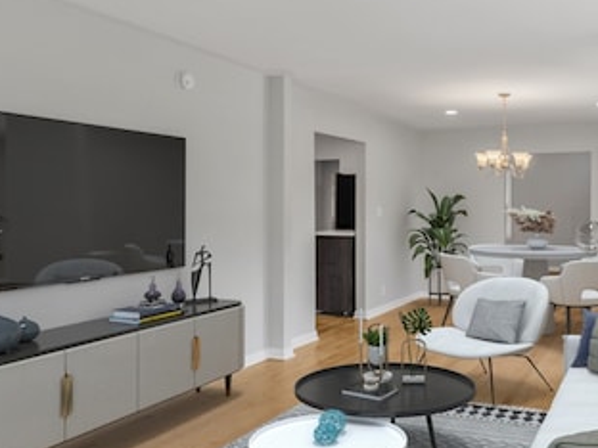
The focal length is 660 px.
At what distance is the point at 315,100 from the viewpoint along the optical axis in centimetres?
639

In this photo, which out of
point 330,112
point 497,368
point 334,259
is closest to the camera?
point 497,368

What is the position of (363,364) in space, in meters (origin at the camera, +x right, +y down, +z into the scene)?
(0.36, 0.77, 3.67)

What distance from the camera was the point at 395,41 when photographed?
449 cm

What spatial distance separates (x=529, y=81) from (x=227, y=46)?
107 inches

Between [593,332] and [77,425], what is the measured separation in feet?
9.17

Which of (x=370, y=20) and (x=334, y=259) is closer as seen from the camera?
(x=370, y=20)

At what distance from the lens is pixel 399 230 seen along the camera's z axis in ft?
28.4

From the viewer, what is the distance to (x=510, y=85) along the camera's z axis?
19.3 ft

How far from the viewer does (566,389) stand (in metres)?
3.26

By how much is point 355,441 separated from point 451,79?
3753mm

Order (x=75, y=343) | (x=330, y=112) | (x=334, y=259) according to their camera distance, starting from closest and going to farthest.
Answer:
1. (x=75, y=343)
2. (x=330, y=112)
3. (x=334, y=259)

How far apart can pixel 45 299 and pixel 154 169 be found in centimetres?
109

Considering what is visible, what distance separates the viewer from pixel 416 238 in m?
8.81

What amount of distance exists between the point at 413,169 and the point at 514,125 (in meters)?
1.50

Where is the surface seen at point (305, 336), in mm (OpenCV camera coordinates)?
(85, 1042, 6285)

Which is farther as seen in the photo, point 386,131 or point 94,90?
point 386,131

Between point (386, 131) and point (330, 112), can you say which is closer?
point (330, 112)

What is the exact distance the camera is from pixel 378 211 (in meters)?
7.96

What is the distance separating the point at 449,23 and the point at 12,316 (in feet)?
9.85

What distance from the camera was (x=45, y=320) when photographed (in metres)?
3.88

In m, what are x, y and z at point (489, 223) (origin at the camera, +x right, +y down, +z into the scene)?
(2.65, -0.01, 8.90)

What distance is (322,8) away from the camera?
381cm
